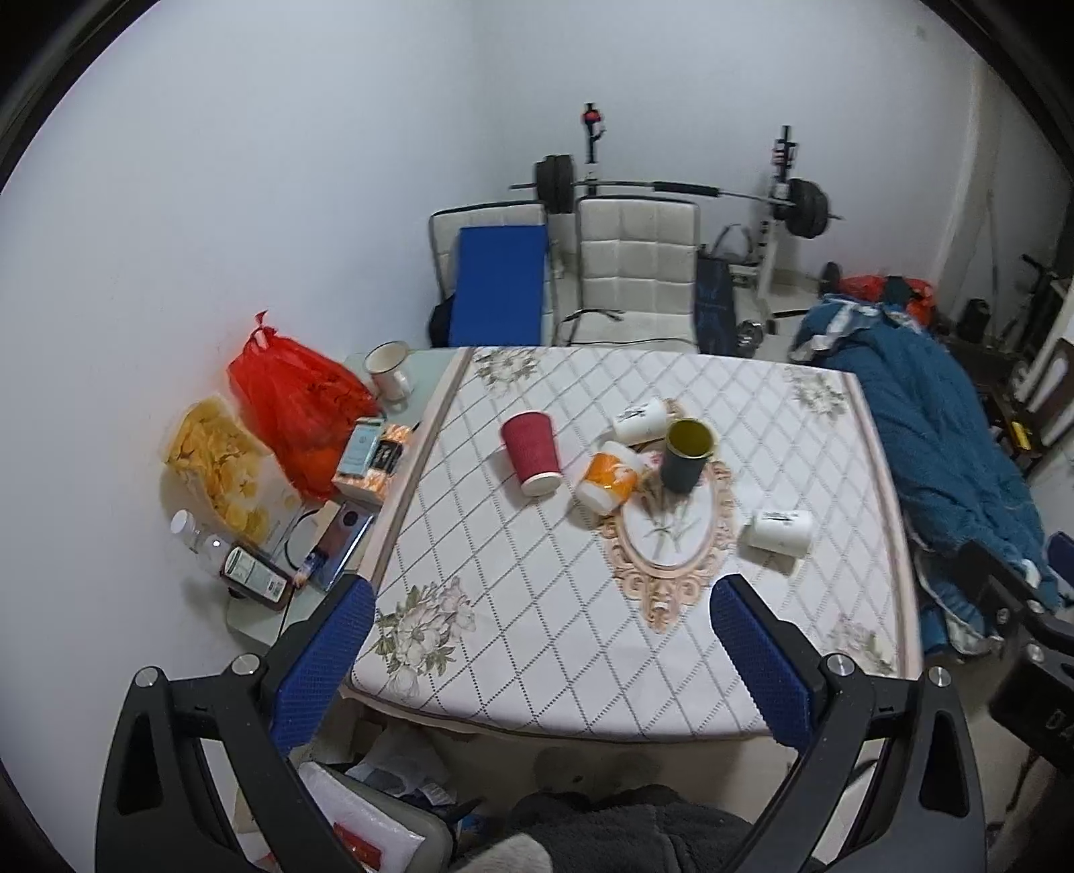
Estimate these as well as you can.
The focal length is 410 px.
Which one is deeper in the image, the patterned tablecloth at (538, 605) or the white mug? white mug
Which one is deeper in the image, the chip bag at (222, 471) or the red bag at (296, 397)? red bag
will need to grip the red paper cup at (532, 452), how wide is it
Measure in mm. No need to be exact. 74
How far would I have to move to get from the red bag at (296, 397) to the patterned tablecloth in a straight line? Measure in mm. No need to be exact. 519
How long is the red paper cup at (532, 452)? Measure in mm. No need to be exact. 132
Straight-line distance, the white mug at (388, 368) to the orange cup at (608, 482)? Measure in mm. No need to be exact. 487
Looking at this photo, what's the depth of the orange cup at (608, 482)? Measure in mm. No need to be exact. 574
